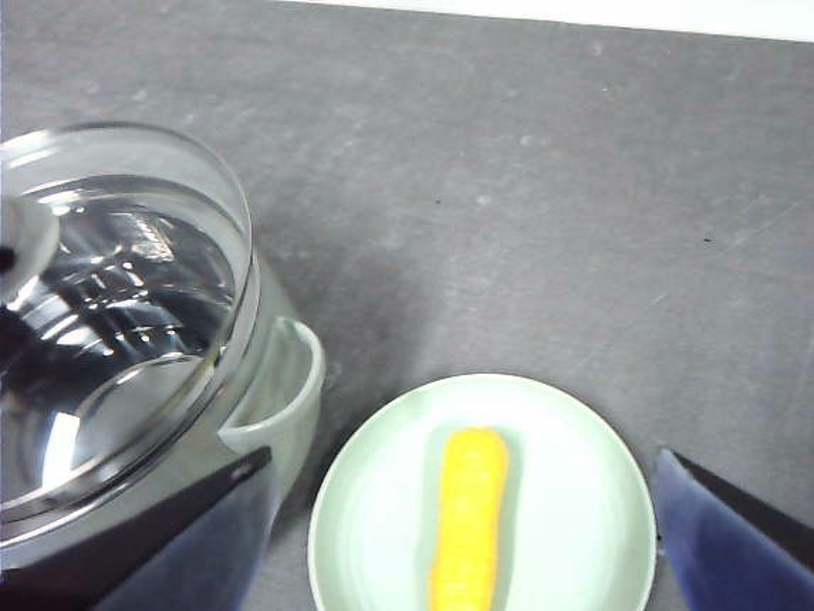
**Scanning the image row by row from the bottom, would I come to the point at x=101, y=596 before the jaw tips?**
yes

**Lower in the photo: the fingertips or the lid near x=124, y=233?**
the fingertips

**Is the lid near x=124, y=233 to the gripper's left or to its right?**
left

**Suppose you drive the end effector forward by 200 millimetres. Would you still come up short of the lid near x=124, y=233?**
yes

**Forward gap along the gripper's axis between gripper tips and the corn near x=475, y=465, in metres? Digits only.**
0.209

